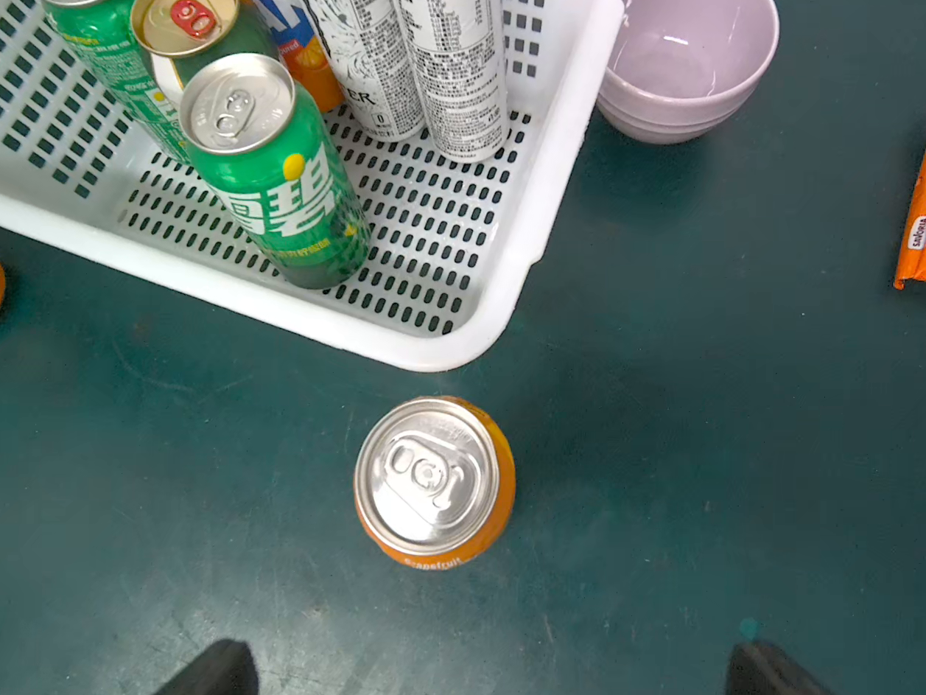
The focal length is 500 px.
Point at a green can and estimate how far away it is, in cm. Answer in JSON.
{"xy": [262, 149], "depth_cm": 22.7}
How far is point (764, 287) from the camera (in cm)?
32.7
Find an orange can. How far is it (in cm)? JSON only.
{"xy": [434, 472], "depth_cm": 18.8}
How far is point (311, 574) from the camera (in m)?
0.29
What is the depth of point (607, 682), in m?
0.27
